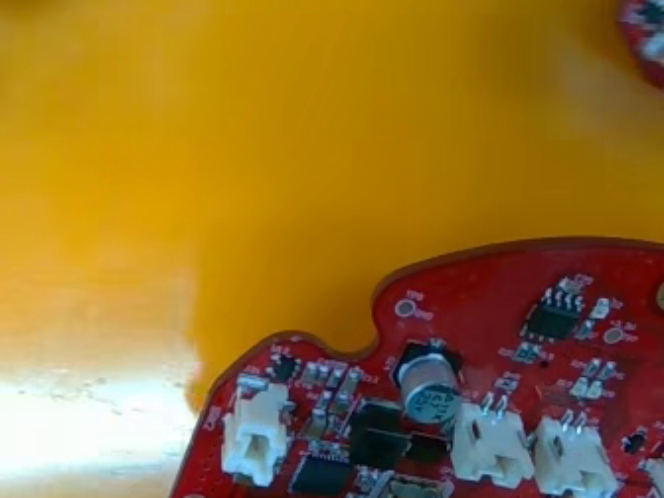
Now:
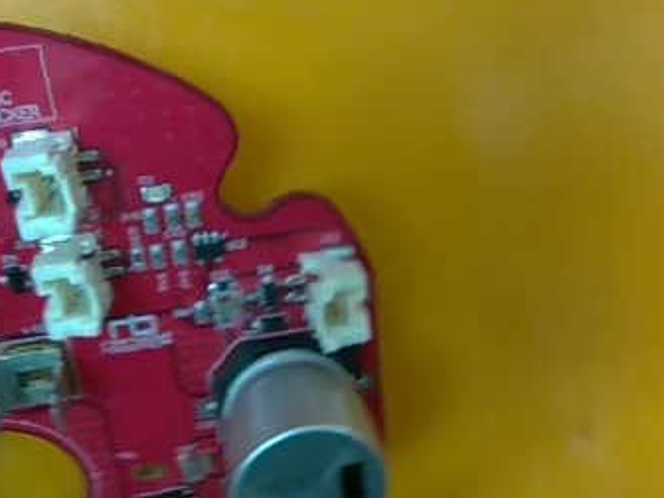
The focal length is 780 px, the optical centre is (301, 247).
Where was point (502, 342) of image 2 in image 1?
out of view
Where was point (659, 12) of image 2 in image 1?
out of view
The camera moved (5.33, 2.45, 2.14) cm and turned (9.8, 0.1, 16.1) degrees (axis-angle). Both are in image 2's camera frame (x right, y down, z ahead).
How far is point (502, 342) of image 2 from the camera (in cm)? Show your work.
Same point in image 1: out of view, so can't triangulate
Depth ≈ 10.4 cm
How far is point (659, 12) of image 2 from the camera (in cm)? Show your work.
Same point in image 1: out of view, so can't triangulate
Depth ≈ 9.5 cm
